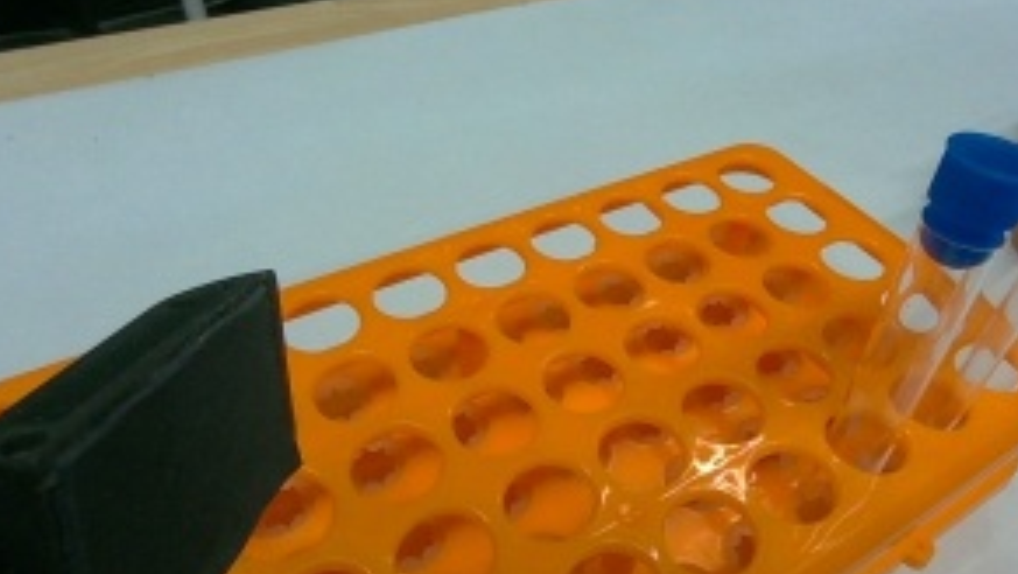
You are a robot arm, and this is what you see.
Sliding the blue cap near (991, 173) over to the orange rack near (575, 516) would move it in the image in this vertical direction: down.
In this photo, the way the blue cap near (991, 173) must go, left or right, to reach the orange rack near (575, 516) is left.
